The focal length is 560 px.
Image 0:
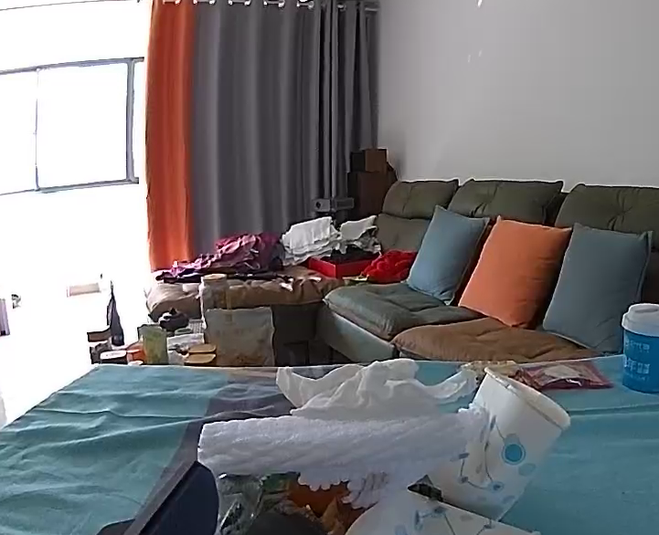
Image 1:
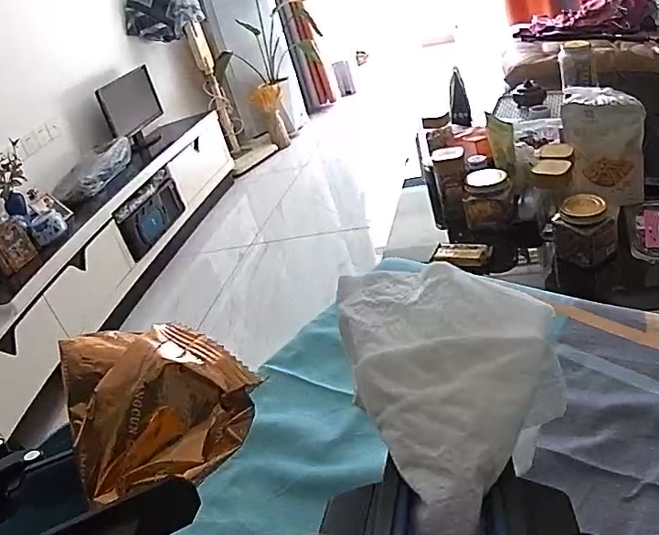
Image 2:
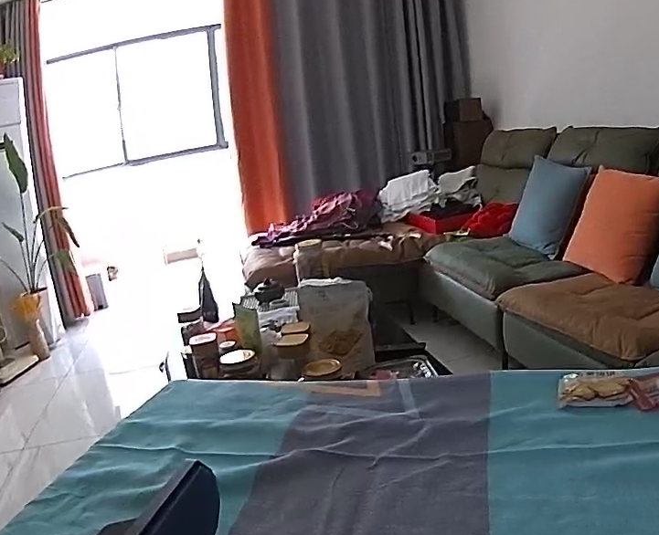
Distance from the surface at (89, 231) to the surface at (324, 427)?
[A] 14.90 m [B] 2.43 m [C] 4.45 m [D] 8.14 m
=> [C] 4.45 m
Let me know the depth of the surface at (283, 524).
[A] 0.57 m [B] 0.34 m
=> [B] 0.34 m
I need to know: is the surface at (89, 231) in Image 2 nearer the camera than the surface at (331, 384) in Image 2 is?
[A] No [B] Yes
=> [A] No
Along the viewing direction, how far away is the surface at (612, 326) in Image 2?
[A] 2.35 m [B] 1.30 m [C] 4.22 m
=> [B] 1.30 m
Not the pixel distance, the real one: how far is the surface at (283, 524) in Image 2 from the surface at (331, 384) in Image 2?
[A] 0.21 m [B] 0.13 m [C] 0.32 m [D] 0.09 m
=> [A] 0.21 m
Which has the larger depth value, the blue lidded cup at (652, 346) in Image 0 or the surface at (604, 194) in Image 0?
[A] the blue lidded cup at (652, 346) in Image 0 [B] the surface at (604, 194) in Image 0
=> [B] the surface at (604, 194) in Image 0
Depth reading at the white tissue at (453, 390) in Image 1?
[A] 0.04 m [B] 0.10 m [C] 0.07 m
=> [B] 0.10 m
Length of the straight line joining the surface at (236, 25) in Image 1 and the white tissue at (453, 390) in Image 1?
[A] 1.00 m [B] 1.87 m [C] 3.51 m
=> [C] 3.51 m
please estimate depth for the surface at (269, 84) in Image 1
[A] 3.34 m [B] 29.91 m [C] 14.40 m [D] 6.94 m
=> [A] 3.34 m
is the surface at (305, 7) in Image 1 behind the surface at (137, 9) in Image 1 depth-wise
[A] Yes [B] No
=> [A] Yes
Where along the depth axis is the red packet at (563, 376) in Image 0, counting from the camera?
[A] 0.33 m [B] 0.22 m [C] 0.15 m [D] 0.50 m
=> [D] 0.50 m
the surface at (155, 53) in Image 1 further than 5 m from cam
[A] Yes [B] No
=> [B] No
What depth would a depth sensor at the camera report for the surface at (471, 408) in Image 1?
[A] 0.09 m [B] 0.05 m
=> [A] 0.09 m
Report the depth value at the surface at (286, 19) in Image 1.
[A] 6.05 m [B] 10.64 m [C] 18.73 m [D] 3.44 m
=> [D] 3.44 m
